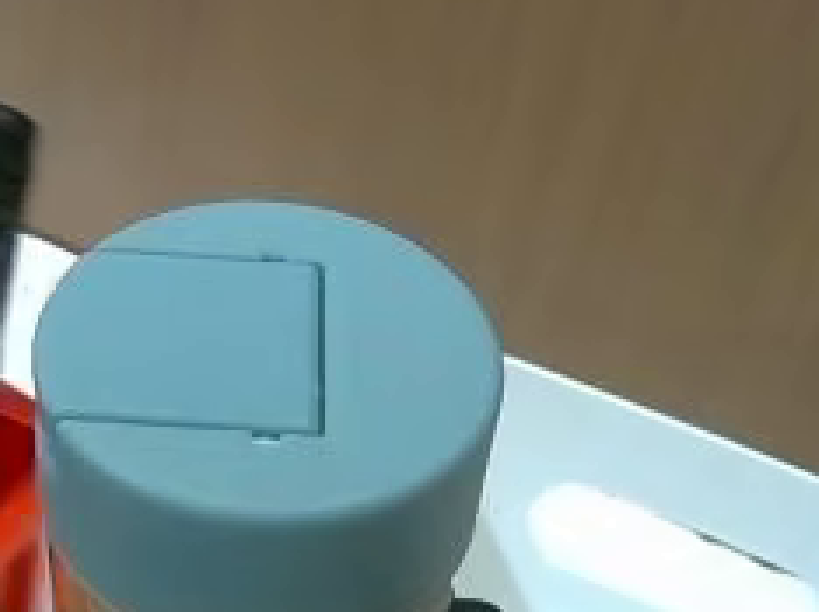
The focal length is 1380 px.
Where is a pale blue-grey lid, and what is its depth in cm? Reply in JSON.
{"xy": [267, 375], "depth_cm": 12.8}
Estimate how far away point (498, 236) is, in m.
0.492
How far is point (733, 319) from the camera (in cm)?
46.2
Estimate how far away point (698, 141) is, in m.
0.442
